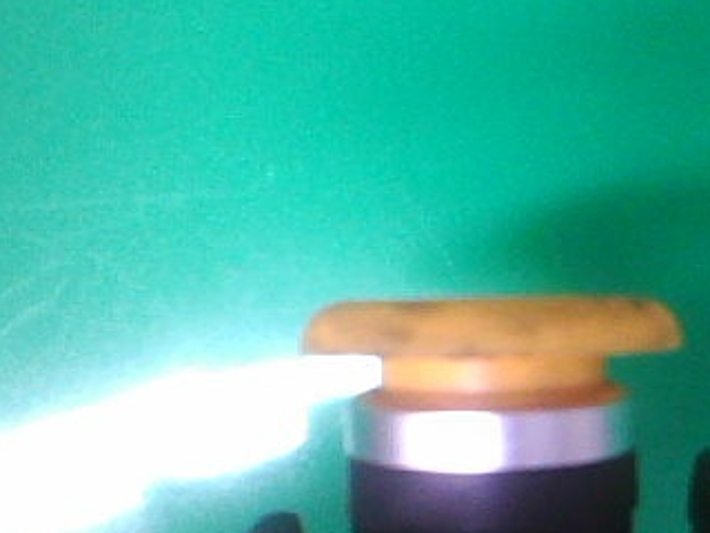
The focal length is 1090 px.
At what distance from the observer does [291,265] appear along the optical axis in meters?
0.166

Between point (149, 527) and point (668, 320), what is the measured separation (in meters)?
0.090

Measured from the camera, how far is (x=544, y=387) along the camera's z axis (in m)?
0.105

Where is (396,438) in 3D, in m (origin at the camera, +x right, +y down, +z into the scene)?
(0.004, 0.016, 0.100)

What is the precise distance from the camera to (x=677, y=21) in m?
0.162

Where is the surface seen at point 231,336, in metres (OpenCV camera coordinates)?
(-0.018, 0.010, 0.166)

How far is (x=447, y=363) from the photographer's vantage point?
0.104 metres

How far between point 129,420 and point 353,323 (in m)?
0.071

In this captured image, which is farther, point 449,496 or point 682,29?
point 682,29

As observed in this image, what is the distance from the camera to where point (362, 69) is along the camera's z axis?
16.5 centimetres

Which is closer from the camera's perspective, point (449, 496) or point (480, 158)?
point (449, 496)

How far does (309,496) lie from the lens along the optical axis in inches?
6.48

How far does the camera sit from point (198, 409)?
0.167m

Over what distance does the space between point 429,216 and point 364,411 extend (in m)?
0.064

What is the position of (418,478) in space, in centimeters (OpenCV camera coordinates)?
(0.6, 1.9, 9.9)

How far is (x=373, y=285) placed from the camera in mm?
165

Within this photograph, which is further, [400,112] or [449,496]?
[400,112]

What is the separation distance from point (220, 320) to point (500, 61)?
57mm

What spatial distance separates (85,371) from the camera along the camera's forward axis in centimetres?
16.8

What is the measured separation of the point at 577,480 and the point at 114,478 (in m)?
0.089

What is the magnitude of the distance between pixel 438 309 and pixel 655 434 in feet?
0.228
